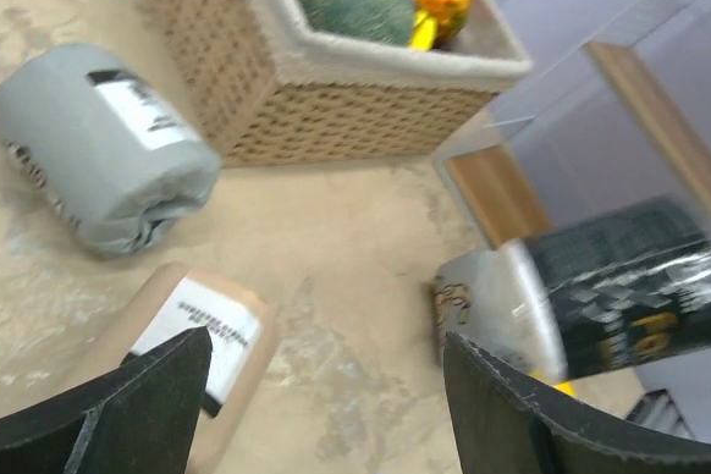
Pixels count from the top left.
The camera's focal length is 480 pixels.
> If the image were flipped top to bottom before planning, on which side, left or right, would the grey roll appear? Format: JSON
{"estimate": "left"}
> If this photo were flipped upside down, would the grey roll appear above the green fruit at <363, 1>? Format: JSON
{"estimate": "yes"}
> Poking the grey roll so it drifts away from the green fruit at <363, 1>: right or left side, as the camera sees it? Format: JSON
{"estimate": "right"}
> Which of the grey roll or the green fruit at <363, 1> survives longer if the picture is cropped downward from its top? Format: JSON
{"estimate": "the grey roll"}
